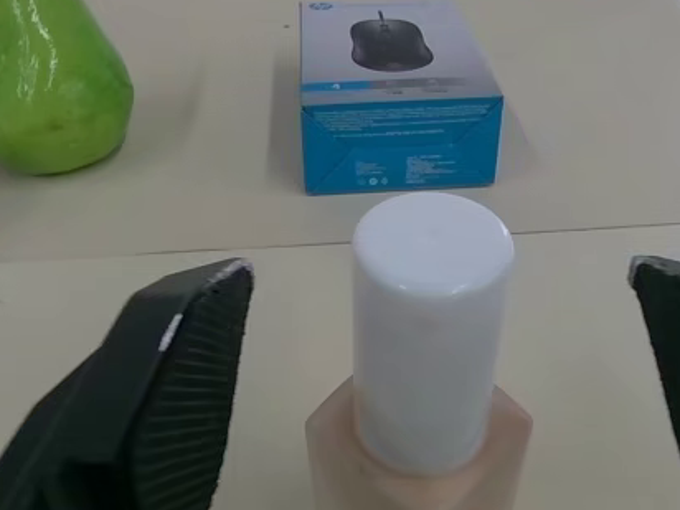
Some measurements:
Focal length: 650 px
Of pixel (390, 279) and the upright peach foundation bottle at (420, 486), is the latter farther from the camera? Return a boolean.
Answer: True
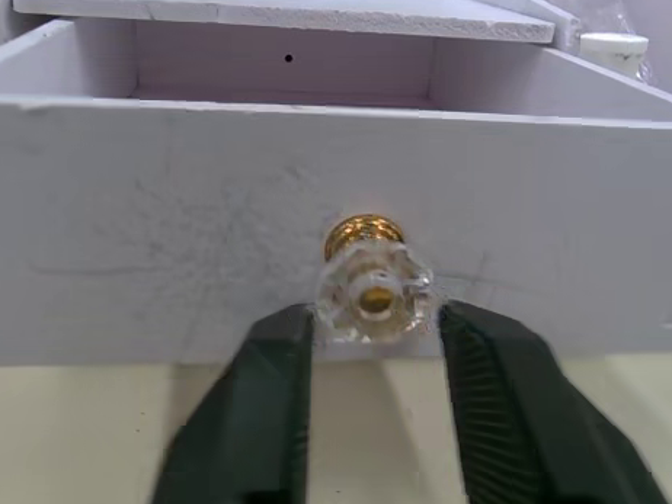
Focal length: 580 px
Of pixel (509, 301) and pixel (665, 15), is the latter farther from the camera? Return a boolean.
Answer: True
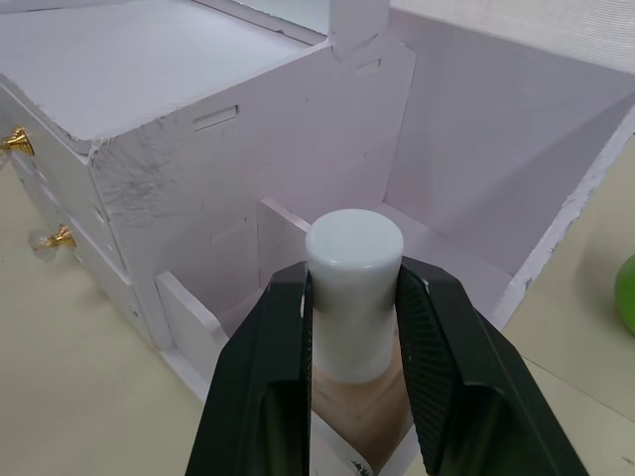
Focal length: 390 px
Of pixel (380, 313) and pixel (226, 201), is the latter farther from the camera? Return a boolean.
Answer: True
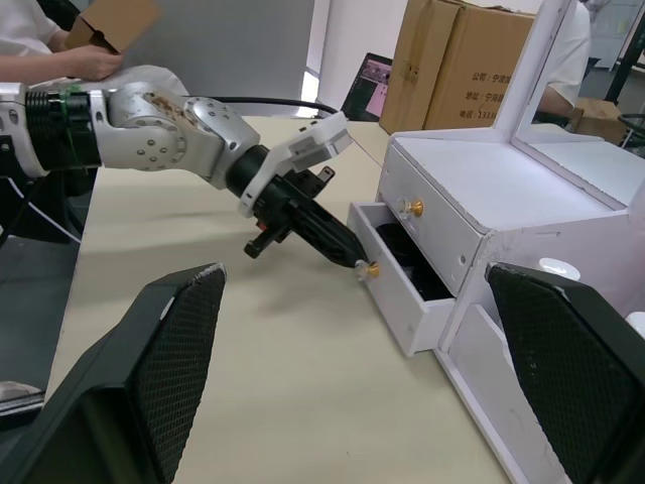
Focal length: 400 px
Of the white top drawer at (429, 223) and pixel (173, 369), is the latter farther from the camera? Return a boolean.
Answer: False
